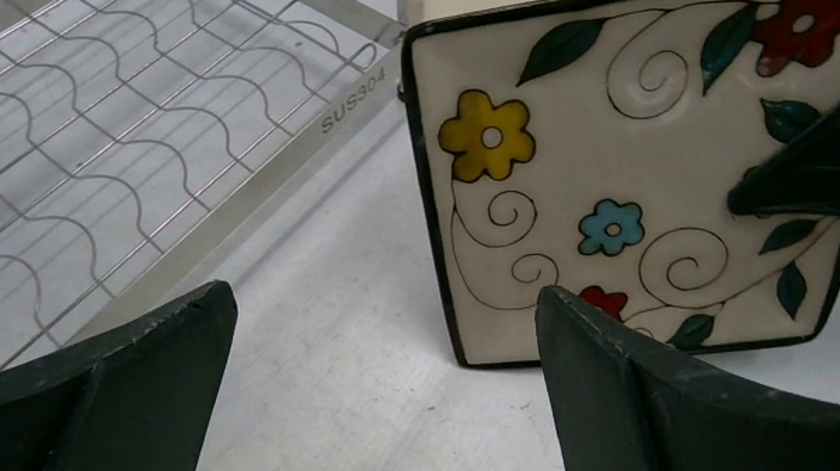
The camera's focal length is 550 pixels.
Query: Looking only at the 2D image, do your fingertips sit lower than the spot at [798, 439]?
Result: no
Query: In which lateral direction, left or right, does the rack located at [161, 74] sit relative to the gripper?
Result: left
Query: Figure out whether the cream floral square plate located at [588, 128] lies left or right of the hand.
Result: right
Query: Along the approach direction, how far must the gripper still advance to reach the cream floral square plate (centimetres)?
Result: 12.4 centimetres
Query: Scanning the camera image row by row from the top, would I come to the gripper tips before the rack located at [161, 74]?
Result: no
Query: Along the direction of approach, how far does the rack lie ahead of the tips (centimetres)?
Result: 32.4 centimetres
